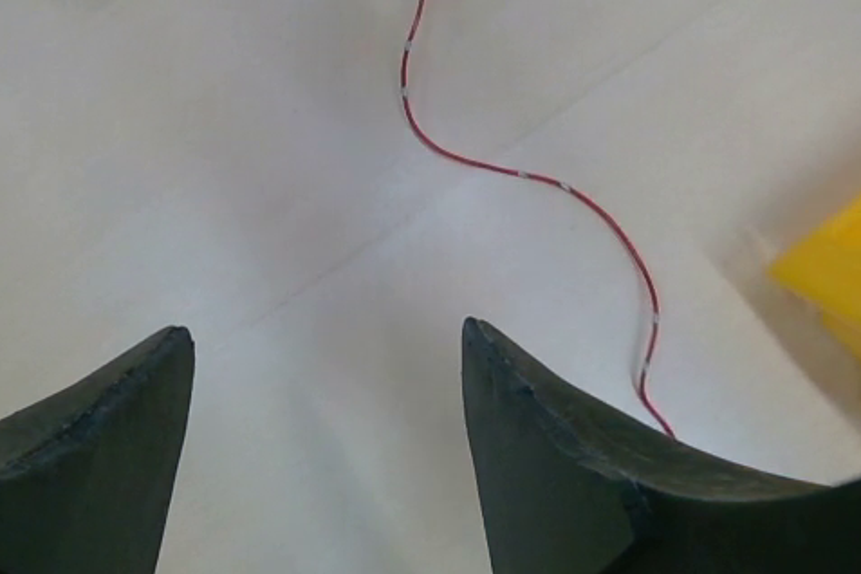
I need to center on the yellow bin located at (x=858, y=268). Shift left or right? Format: JSON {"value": "right"}
After going 5.6 cm forward, am I still short of the yellow bin? Format: JSON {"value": false}
